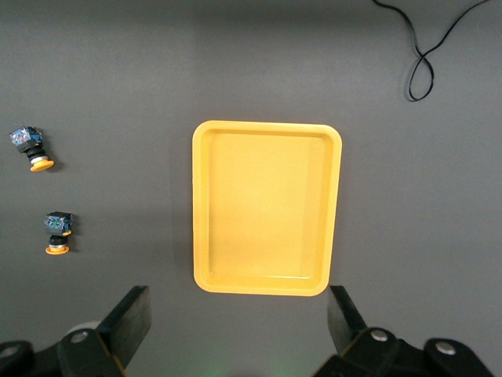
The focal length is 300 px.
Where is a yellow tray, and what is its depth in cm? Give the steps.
Location: (267, 207)
Endpoints: (261, 294), (267, 123)
Size in the image = √((267 - 261)² + (294 - 123)²) = 171 px
True size ≈ 33.2 cm
Depth = focal length × true size / size in the image = 300 × 33.2 / 171 = 58.2 cm
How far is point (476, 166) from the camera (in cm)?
56.2
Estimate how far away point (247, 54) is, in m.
0.532
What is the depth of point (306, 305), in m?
0.635
